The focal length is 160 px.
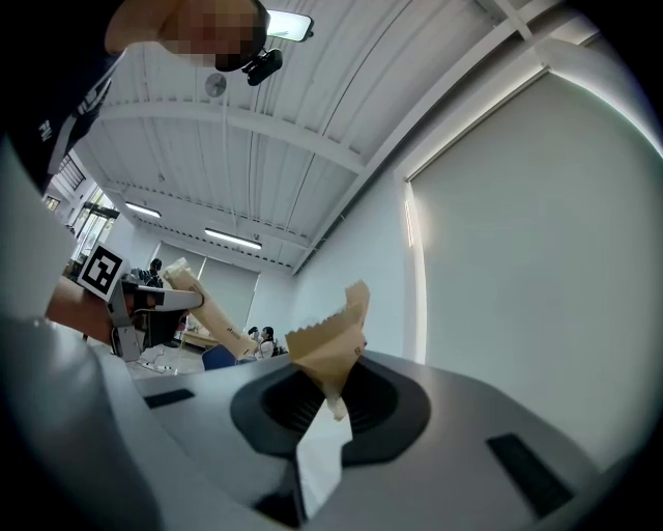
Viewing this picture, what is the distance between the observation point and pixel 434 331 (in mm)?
778

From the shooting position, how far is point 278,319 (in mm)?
4364

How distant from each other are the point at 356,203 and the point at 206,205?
2945 millimetres

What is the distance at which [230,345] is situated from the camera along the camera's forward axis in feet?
0.747

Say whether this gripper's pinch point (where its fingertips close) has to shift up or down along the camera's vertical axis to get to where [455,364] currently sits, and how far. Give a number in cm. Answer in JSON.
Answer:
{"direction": "down", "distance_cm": 43.9}

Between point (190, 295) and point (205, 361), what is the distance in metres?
2.057

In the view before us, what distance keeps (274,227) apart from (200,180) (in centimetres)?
161.0

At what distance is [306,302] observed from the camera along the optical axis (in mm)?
2997

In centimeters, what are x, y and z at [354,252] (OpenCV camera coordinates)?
(22.8, -15.4, 167.5)

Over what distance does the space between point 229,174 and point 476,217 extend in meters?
2.861

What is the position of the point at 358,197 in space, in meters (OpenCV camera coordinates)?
(0.339, -0.931, 1.989)

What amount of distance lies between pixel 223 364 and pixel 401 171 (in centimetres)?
291.4

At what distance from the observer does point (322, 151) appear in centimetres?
138.6

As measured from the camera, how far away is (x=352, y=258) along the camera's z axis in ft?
5.505

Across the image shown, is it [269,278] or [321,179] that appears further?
[269,278]

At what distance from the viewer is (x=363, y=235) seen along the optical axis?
5.224 ft

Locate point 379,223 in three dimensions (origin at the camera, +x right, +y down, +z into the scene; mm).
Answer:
(418, -394, 1367)

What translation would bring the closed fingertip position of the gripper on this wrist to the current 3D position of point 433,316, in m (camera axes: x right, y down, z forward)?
(0.601, 0.245, 0.713)

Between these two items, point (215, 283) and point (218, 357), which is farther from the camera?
point (215, 283)

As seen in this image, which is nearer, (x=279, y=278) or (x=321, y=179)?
(x=321, y=179)

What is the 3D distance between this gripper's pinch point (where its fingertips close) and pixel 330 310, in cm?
176.3

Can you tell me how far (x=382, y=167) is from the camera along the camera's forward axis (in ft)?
5.193

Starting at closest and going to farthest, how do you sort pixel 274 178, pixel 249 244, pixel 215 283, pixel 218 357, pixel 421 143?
pixel 421 143
pixel 218 357
pixel 274 178
pixel 249 244
pixel 215 283

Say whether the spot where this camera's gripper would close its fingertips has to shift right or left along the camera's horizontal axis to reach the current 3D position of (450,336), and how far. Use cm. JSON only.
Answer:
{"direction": "right", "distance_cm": 62.7}

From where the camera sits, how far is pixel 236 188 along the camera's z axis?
2.119 meters

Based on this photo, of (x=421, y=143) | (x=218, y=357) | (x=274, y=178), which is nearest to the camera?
(x=421, y=143)

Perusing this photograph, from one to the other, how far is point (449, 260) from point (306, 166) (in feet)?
6.058
